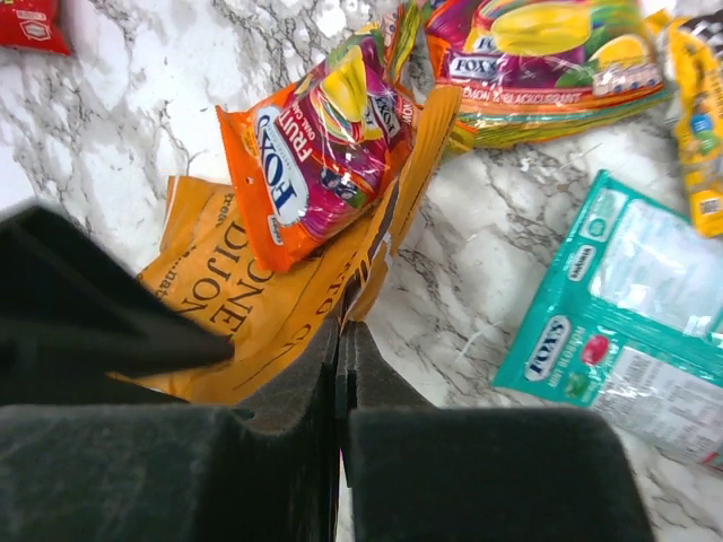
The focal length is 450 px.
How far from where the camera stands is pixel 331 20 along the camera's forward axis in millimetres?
317

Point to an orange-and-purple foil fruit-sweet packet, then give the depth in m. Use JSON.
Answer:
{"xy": [316, 158], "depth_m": 0.267}

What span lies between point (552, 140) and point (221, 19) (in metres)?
0.262

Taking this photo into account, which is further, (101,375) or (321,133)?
(321,133)

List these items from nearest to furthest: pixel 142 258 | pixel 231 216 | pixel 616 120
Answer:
pixel 616 120 < pixel 231 216 < pixel 142 258

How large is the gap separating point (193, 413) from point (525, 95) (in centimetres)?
26.9

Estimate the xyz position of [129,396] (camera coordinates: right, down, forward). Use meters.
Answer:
(-0.083, 0.044, 0.157)

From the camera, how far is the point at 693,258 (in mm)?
226

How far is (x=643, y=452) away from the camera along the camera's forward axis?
263 millimetres

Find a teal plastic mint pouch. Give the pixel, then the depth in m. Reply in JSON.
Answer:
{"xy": [633, 328], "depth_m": 0.236}

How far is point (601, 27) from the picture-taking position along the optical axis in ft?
0.789

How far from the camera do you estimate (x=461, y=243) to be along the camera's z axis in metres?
0.292

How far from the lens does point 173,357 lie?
0.141 m

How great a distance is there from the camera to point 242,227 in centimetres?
29.8

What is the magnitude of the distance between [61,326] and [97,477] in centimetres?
11.7

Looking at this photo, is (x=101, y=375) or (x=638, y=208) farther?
(x=638, y=208)

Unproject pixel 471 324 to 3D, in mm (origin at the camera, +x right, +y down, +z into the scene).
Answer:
(70, 34, 289)

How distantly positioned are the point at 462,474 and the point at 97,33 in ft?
1.522

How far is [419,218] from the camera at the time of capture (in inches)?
11.76
